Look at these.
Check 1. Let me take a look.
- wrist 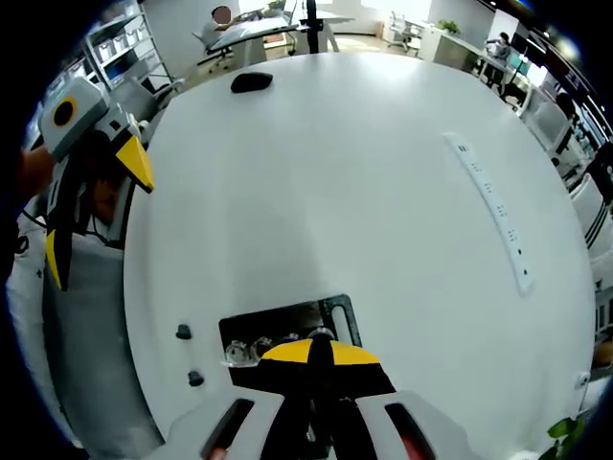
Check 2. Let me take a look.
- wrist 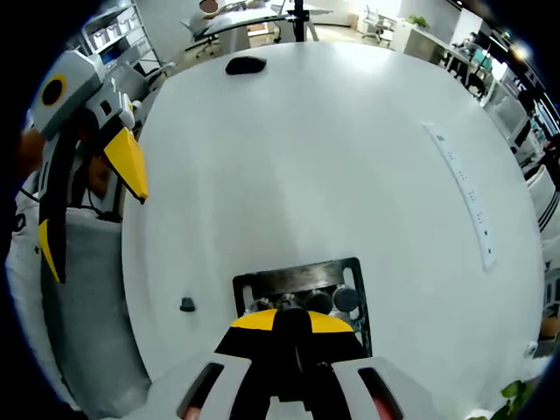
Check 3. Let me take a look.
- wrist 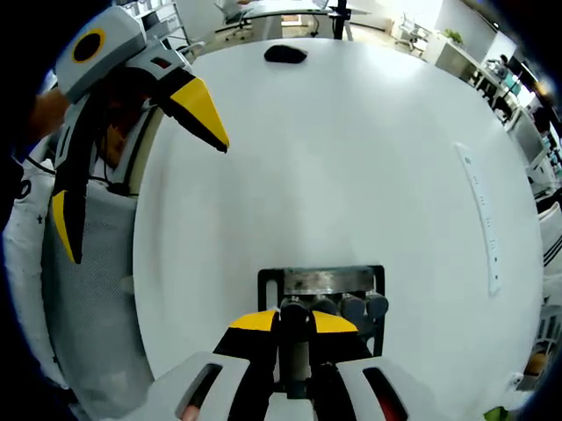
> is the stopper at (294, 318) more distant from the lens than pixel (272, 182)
No.
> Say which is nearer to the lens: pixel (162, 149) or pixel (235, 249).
Pixel (235, 249).
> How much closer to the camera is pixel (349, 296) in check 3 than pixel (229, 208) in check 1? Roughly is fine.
10 centimeters.
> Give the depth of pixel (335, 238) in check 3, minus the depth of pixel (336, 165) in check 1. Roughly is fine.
-5 centimeters.
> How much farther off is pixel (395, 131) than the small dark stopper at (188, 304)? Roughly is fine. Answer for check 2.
7 centimeters.
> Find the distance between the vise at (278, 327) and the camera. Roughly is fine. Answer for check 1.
14 centimeters.
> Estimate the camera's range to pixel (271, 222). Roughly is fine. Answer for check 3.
20 centimeters.
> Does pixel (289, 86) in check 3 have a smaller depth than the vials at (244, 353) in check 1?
No.
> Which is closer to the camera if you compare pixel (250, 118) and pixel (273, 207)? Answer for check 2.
Pixel (273, 207).
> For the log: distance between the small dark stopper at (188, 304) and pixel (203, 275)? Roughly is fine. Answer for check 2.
4 centimeters.
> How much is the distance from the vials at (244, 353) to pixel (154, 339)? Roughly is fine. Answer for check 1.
16 centimeters.
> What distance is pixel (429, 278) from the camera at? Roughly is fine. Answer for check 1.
19 centimeters.
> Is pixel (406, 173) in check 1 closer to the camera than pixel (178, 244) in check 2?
No.
